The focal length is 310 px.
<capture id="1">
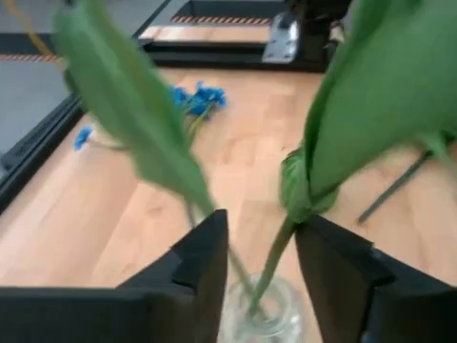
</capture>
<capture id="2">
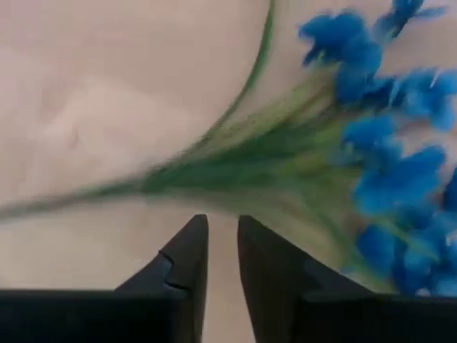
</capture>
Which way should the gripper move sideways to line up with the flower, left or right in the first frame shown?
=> left
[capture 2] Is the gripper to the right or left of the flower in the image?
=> left
